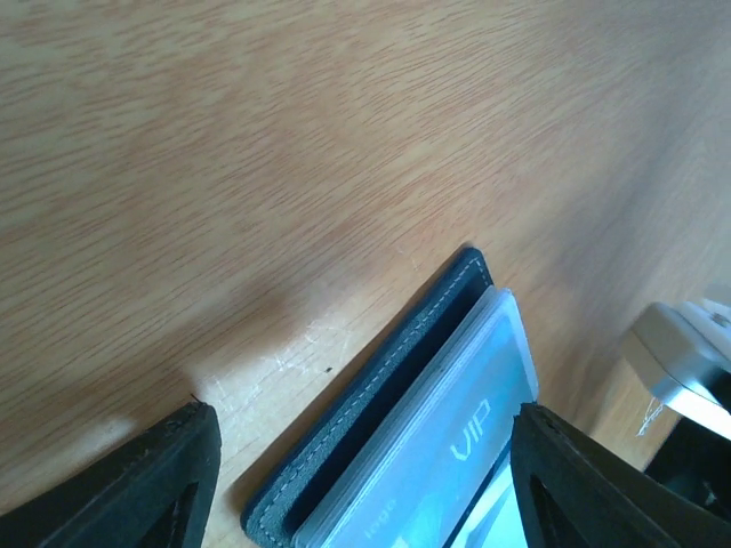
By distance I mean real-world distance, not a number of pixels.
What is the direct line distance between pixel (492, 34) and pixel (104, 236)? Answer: 0.124 m.
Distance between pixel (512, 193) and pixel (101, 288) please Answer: 0.130 m.
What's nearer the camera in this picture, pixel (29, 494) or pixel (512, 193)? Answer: Pixel (29, 494).
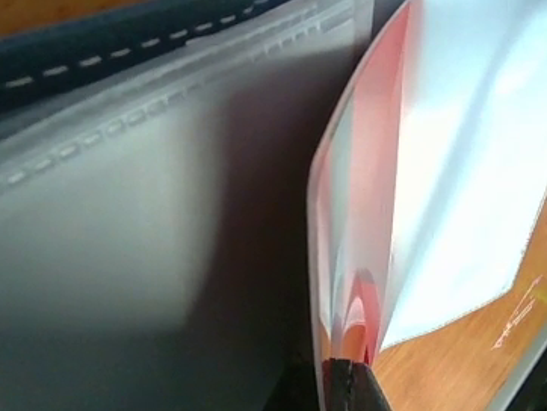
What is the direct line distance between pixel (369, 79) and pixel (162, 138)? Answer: 0.032 m.
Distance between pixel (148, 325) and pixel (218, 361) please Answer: 0.017 m.
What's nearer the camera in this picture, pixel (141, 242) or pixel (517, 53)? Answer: Pixel (141, 242).
